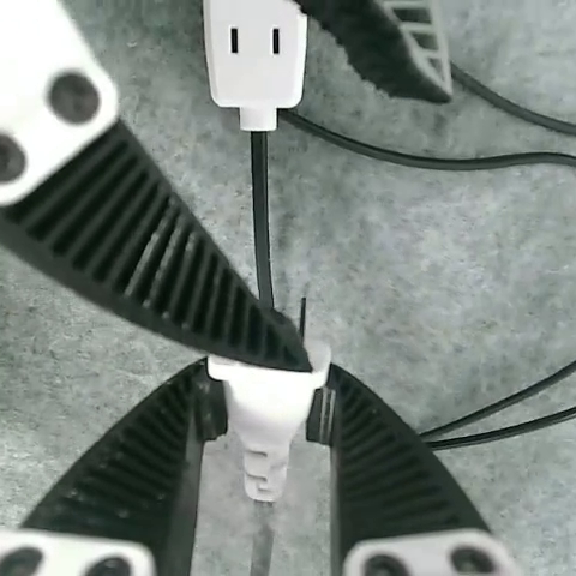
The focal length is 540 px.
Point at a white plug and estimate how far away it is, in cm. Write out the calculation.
Pixel: (253, 36)
Opposite edges: (208, 65), (304, 65)
Size in pixels = 304 - 208 = 96 px
Actual size ≈ 2.8 cm
Distance from the camera = focal length * actual size / size in pixels = 540 * 2.8 / 96 = 15.8 cm
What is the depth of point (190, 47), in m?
0.18
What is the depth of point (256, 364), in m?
0.10
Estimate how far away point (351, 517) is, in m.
0.08
